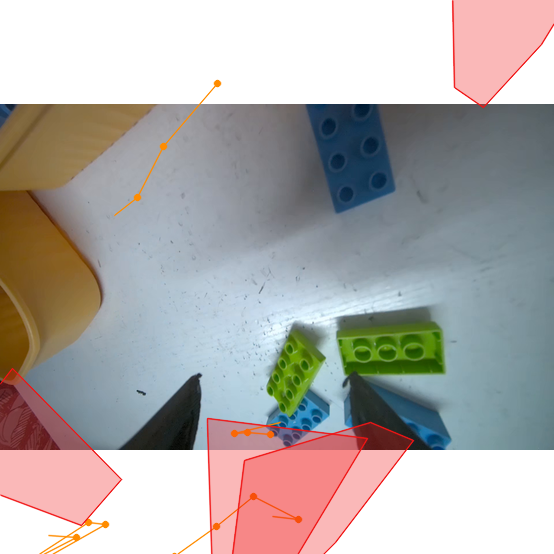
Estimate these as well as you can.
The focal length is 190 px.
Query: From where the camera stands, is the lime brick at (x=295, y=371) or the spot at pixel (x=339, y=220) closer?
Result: The spot at pixel (x=339, y=220) is closer to the camera.
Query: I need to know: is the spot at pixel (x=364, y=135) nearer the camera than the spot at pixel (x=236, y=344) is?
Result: yes
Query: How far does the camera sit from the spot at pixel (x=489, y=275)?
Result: Looks like 11.5 centimetres.
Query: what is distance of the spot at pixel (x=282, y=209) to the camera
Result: Close to 13.9 centimetres.
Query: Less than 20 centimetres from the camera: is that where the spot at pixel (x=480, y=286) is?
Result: yes
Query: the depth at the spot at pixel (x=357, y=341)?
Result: Close to 14.3 centimetres.
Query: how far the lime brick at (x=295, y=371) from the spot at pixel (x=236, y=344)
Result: I'd say 6.3 centimetres.
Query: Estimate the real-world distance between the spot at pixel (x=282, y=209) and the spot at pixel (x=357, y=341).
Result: About 10.5 centimetres.
